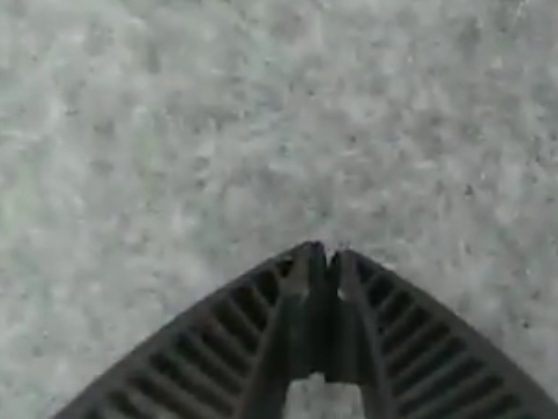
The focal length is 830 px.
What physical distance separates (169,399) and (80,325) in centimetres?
4.1

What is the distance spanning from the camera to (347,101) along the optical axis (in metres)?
0.135

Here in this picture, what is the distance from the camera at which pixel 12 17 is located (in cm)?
13.4

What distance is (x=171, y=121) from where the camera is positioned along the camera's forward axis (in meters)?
0.134

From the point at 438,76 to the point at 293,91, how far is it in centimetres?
2.4

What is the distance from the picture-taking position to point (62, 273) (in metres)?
0.134

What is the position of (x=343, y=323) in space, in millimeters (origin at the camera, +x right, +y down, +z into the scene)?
(9, 16, 119)

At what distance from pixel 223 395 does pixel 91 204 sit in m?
0.047

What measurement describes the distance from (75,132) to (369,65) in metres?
0.047

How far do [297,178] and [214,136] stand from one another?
1.5 cm

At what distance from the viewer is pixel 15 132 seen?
0.134 m

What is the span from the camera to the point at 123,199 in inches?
5.28

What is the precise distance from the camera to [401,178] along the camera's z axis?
0.443ft

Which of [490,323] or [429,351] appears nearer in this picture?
[429,351]

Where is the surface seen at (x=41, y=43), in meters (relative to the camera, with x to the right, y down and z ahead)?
(-0.036, -0.026, 0.134)

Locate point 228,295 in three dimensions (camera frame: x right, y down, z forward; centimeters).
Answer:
(-0.7, 1.1, 11.5)

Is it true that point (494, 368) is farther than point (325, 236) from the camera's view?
No

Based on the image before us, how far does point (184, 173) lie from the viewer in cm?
13.4

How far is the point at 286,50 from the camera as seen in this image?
13.4 cm

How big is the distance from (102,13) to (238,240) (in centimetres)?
4.1

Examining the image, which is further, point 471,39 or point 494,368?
point 471,39
